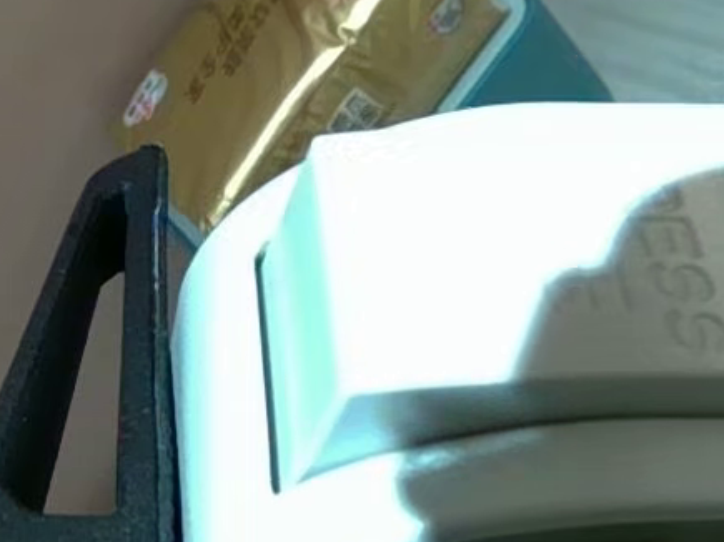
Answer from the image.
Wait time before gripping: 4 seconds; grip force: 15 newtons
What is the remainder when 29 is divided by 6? The remainder is 5.
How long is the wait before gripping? 4 seconds
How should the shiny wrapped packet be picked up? Gently, without tearing the wrapper
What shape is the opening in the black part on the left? A long, narrow slot
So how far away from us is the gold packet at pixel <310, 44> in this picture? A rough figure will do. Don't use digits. Forty centimetres.
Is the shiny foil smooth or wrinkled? The foil is wrinkled in places.
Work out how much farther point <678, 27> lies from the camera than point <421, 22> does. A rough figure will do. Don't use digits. Twelve centimetres.
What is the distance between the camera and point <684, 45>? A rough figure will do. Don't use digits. Fifty-three centimetres.
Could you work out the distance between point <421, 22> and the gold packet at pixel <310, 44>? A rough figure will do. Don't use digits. Four centimetres.
